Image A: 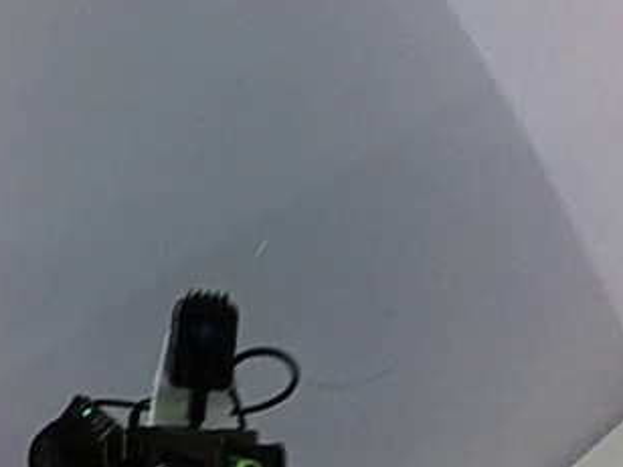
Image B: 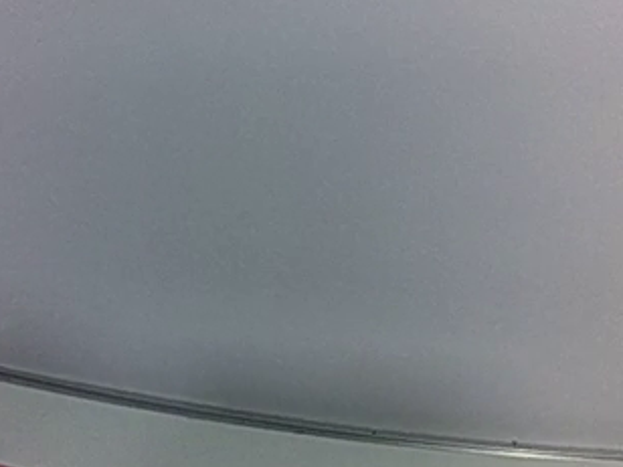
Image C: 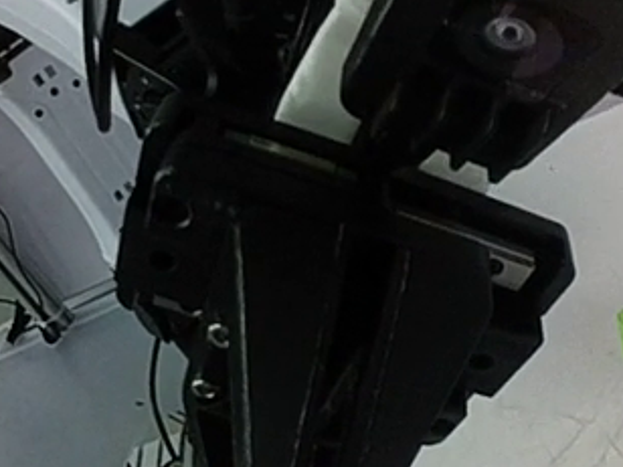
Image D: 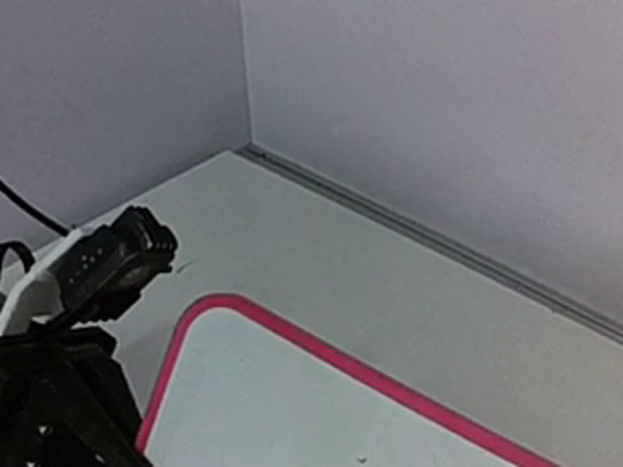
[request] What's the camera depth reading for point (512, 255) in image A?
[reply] 87 cm
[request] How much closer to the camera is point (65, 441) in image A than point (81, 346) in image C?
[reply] 38 cm
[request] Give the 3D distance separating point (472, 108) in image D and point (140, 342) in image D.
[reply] 39 cm
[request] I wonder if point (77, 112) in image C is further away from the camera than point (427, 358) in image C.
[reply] yep
